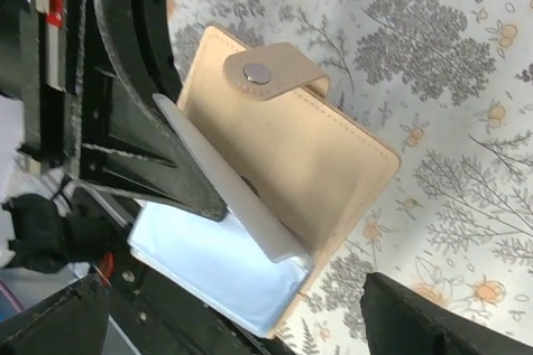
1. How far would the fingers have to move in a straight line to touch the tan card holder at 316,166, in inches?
3.2
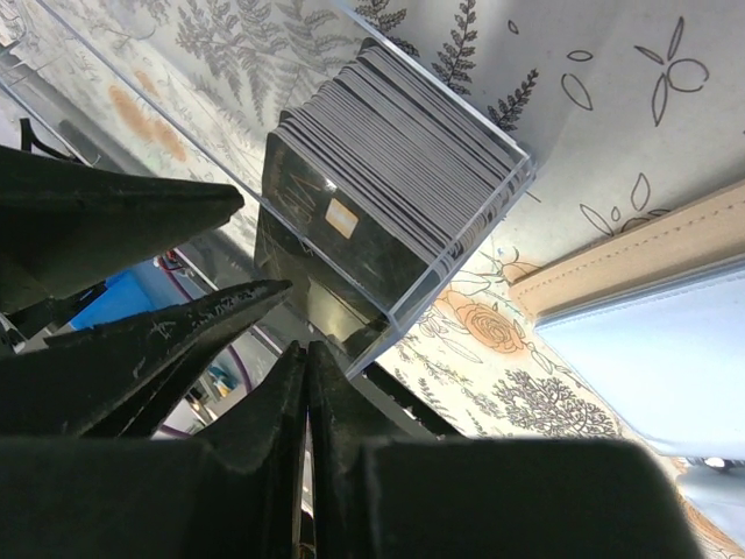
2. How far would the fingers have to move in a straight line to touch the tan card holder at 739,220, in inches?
4.1
